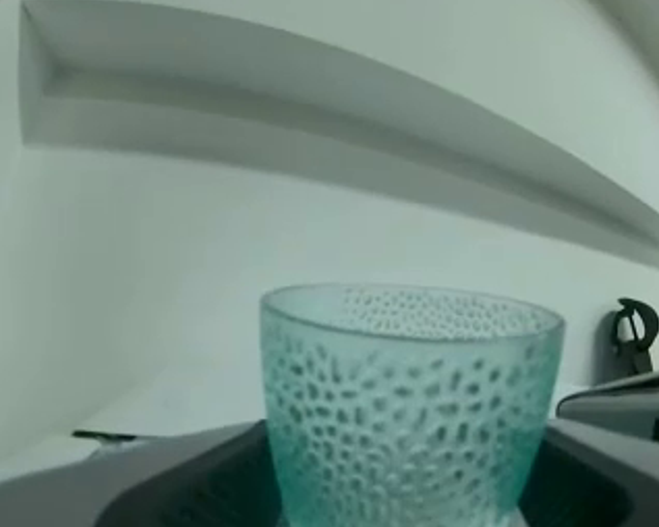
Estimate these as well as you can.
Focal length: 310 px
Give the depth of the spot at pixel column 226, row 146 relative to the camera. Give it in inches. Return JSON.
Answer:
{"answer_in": 19.9}
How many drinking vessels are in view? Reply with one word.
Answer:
One
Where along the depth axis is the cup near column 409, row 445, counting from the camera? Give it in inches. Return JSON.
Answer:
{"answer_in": 1.9}
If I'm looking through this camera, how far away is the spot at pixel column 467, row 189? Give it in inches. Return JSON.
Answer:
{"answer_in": 25.2}
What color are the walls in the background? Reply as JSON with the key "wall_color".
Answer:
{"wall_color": "white"}
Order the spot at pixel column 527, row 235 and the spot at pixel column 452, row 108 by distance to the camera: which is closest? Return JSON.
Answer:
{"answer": "spot at pixel column 452, row 108"}
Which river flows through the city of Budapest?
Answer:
The Danube
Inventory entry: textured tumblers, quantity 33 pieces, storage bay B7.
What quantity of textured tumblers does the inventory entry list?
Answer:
The entry lists 33 pieces.
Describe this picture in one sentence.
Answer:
A translucent teal cup with a dimpled pattern sits between two dark gripper fingers, with a plain white wall and a recessed ledge behind it.
